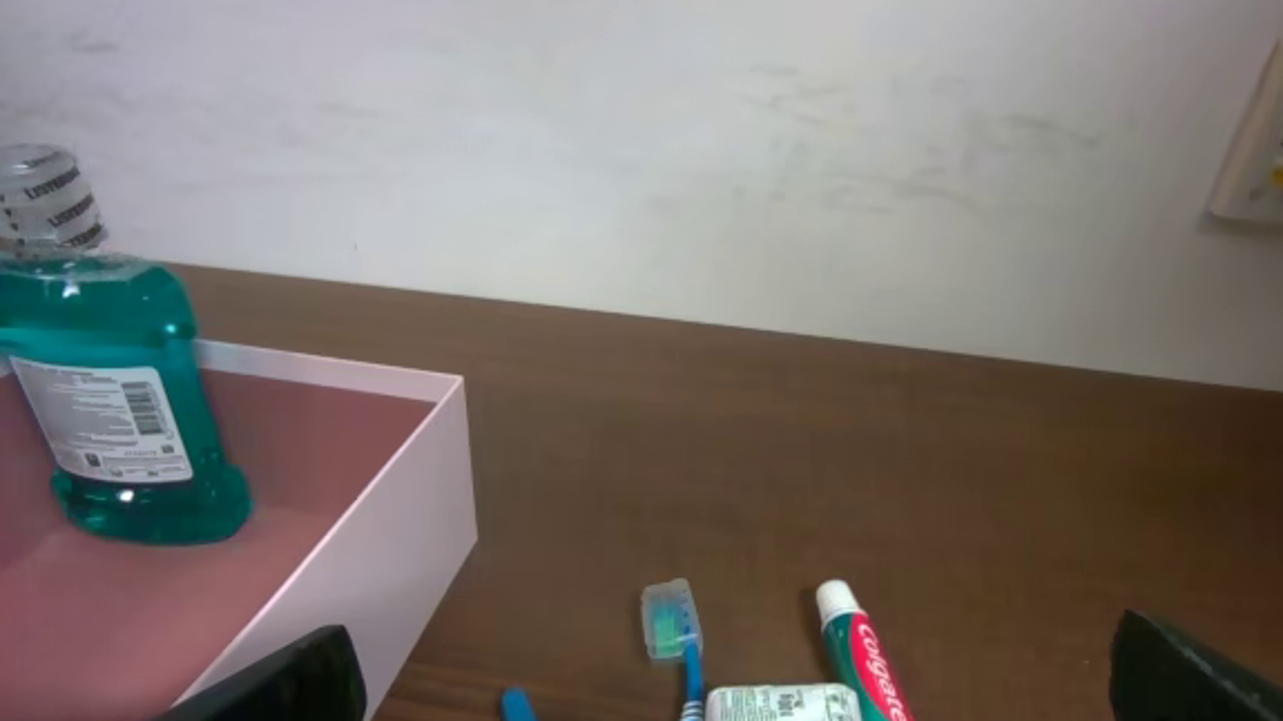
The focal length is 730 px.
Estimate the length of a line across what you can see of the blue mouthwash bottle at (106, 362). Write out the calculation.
Real size: about 17.5 cm
Edges: (39, 145), (162, 544)
Size in pixels = sqrt((162 - 39)^2 + (544 - 145)^2) = 418 px
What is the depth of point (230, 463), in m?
0.353
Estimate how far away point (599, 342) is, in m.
0.580
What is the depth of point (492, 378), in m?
0.515
